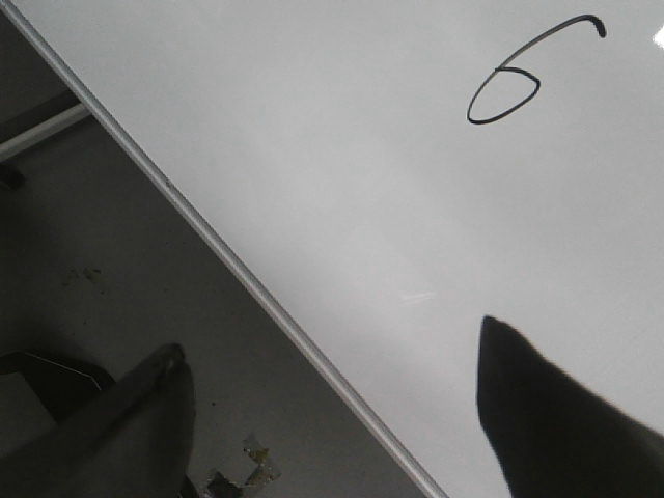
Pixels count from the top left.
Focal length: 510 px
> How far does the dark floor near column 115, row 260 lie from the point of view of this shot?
approximately 117.0 cm
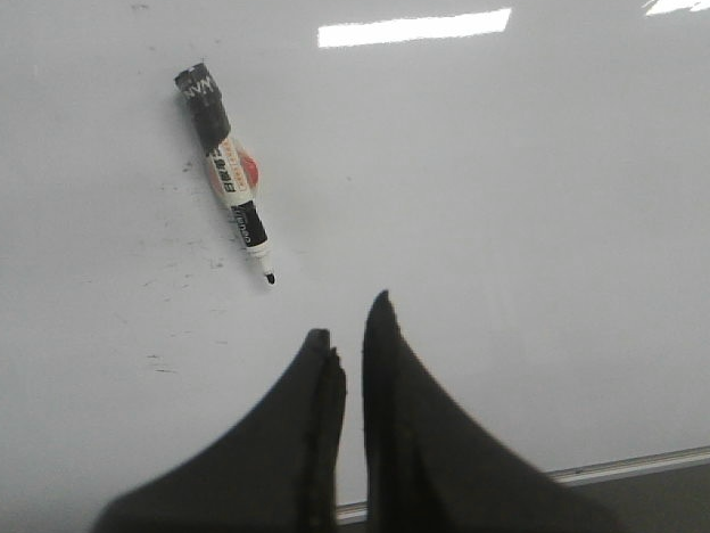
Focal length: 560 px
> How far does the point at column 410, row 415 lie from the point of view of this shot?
approximately 8.2 cm
